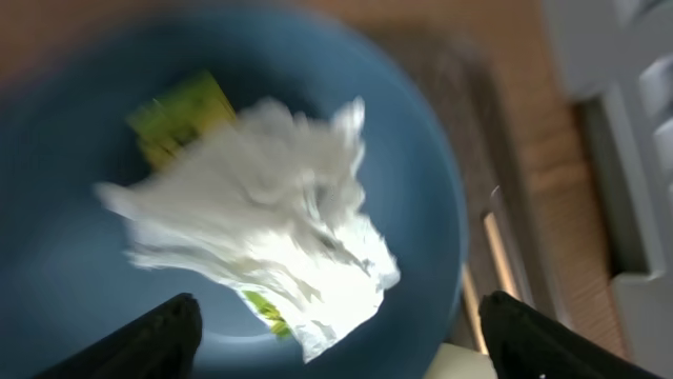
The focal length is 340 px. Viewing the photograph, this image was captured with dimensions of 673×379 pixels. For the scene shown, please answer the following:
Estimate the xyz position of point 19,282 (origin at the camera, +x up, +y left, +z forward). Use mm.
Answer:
(-36, 125, 132)

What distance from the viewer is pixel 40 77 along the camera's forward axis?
120 millimetres

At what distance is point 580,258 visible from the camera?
27.5cm

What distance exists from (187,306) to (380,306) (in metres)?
0.118

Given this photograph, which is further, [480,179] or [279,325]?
[480,179]

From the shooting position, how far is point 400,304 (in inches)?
7.05

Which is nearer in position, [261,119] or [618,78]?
[261,119]

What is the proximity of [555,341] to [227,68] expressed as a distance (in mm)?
162

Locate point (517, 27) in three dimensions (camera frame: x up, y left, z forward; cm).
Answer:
(13.3, -14.7, 27.8)

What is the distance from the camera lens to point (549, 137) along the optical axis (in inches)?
10.91

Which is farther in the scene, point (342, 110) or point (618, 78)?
point (618, 78)

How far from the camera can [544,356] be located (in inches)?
2.51

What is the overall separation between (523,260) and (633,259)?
3.94 inches

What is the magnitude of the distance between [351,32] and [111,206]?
0.168m

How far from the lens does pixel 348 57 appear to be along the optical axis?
0.543 ft

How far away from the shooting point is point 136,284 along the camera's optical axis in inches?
6.36

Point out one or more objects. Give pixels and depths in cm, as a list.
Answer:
- tissue (263, 220): 15.3 cm

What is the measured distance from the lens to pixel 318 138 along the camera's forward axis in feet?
0.482
